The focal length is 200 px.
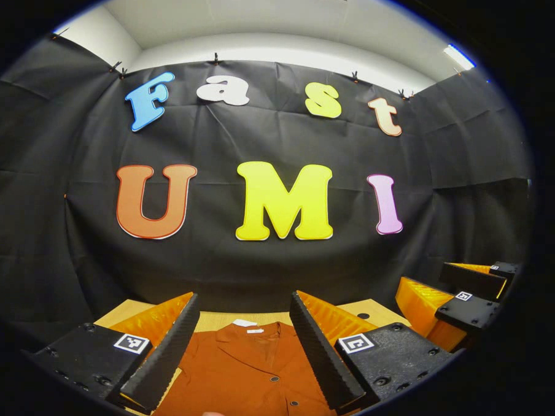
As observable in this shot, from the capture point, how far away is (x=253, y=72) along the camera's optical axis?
74.7cm

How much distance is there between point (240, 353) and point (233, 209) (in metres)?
0.53

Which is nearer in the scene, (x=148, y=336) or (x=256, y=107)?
(x=148, y=336)

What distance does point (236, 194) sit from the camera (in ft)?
2.18

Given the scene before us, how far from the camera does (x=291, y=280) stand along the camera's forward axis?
0.69 meters

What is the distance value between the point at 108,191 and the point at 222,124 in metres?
0.54

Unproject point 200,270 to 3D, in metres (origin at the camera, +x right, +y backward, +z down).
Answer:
(-0.265, -0.617, 0.250)

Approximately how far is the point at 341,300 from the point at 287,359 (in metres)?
0.44

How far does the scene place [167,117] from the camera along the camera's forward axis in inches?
24.65

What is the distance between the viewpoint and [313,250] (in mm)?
701

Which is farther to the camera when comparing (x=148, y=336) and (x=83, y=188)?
(x=83, y=188)

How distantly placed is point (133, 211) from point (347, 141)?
934mm

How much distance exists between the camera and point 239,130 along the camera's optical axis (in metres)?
0.69

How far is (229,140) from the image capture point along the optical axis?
2.216ft

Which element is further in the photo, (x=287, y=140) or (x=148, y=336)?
(x=287, y=140)

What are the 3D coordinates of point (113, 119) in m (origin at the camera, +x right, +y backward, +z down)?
(-0.706, -0.557, -0.466)

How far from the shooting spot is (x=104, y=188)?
536 mm

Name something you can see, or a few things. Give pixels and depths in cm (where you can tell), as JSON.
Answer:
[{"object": "wooden table", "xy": [367, 308], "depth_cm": 69.0}, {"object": "rust-orange garment", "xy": [244, 375]}]
